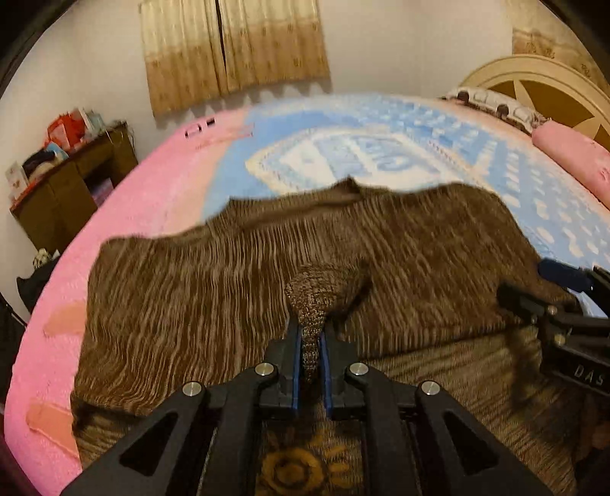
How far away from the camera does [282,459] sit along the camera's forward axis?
0.286 feet

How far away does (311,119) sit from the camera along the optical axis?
541 millimetres

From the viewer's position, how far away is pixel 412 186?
0.824 feet

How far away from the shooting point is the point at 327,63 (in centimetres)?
141.7

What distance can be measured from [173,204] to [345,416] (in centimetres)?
31.3

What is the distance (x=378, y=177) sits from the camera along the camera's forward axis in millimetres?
271

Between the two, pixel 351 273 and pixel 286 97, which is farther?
pixel 286 97

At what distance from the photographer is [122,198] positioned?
1.122 feet

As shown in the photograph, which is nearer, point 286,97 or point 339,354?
point 339,354

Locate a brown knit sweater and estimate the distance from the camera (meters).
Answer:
[236, 274], 0.172 meters

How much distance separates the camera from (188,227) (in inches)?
8.99

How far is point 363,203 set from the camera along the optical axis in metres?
0.213

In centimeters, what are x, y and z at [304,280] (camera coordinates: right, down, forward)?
(-0.1, 1.1, 14.1)

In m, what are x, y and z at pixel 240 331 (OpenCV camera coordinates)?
(-0.042, 0.044, 0.141)

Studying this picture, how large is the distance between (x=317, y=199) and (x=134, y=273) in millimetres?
192

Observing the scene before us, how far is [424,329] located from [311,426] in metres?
0.087

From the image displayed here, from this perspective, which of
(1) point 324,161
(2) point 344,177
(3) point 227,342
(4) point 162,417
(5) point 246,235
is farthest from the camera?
(1) point 324,161

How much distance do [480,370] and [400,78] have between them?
2.386 m
